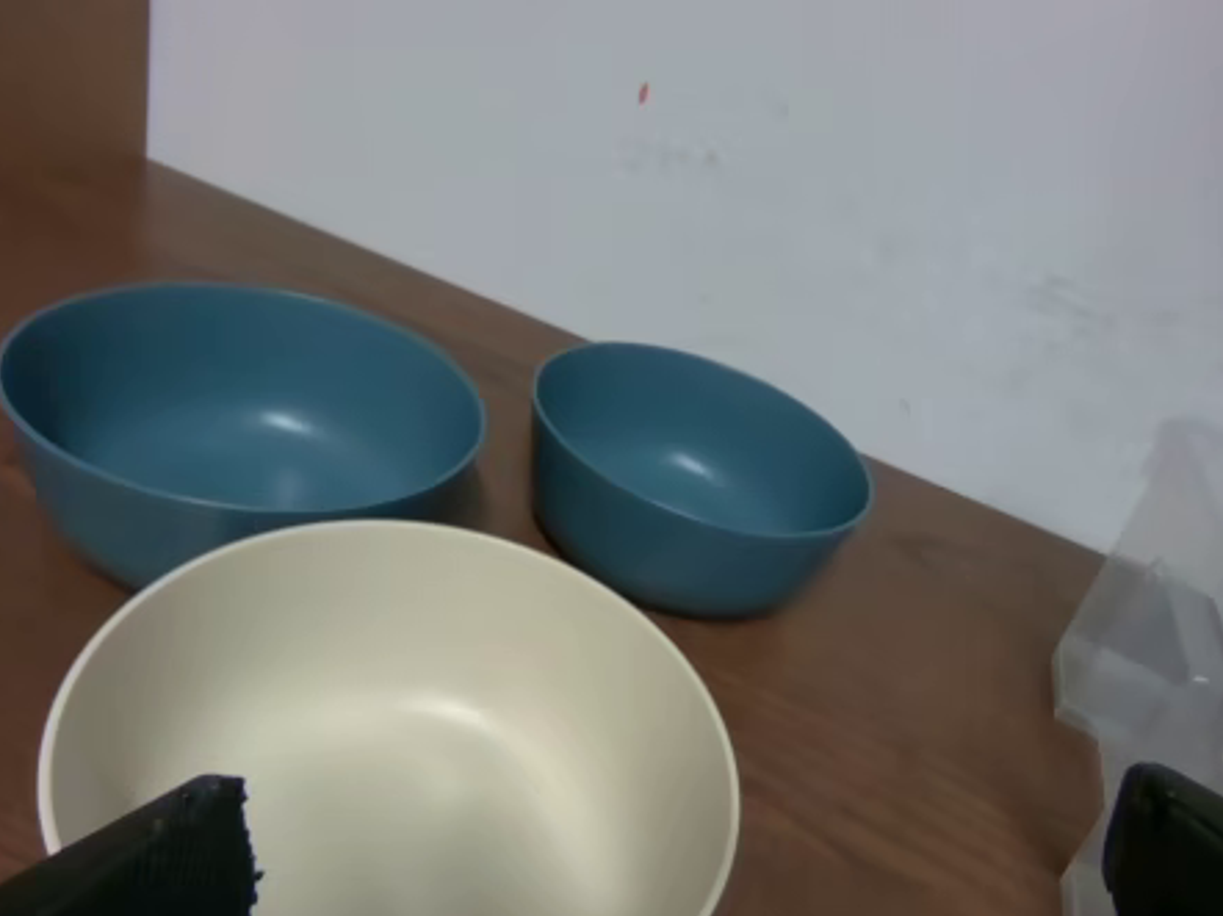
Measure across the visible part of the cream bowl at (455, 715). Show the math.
Actual span ~ 16.3 cm
Edges: (42, 758), (731, 758)
Apparent span = 731 - 42 = 689 px
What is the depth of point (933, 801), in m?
0.361
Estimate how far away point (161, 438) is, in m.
0.386
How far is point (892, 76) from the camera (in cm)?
52.4
